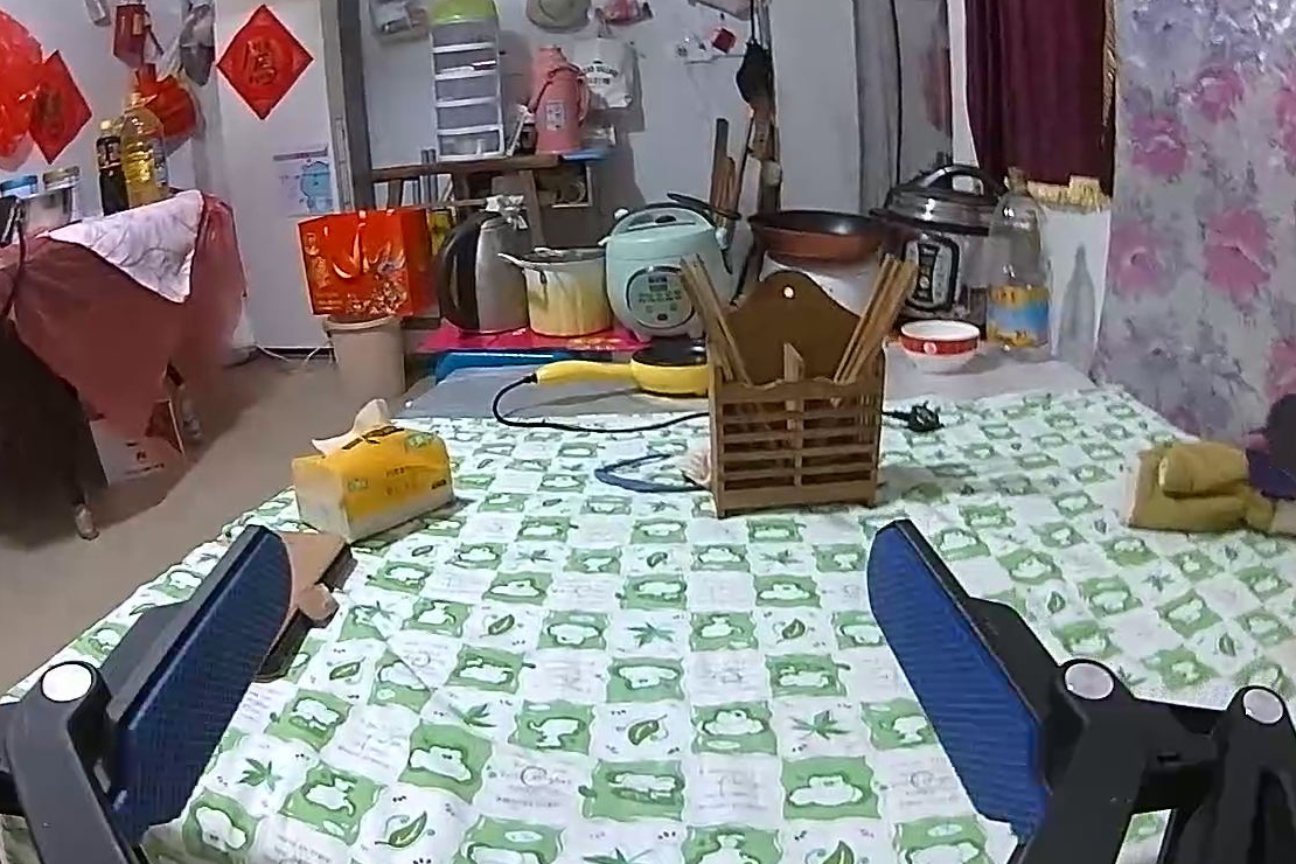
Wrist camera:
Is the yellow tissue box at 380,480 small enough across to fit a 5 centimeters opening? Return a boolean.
false
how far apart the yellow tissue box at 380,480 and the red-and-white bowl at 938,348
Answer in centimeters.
~76.9 centimeters
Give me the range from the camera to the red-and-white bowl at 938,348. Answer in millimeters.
~932 millimeters
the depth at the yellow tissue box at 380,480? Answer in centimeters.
~57.5 centimeters
